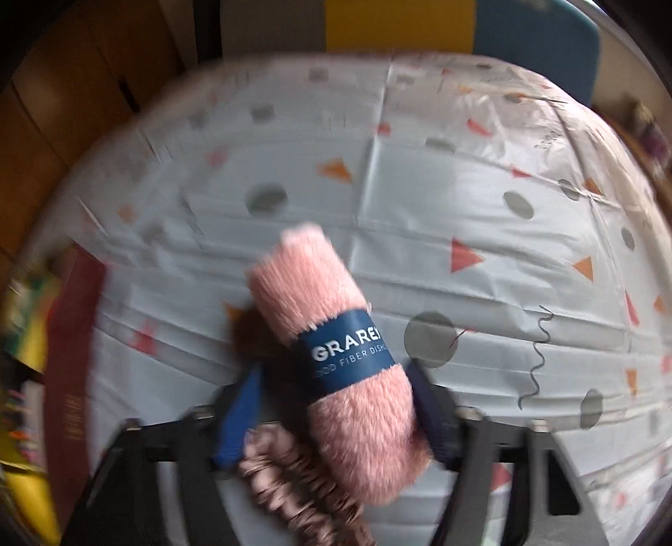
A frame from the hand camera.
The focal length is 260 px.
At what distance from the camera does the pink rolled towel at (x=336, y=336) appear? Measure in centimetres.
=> 9.4 centimetres
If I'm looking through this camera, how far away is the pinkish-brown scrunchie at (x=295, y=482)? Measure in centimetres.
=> 9.1 centimetres
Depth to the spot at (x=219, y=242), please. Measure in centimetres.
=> 16.3 centimetres
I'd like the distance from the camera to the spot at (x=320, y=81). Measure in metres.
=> 0.273 metres
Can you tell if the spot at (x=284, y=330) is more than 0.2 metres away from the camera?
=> No
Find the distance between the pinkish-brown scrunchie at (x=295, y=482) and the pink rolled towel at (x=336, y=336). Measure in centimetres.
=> 7.1 centimetres
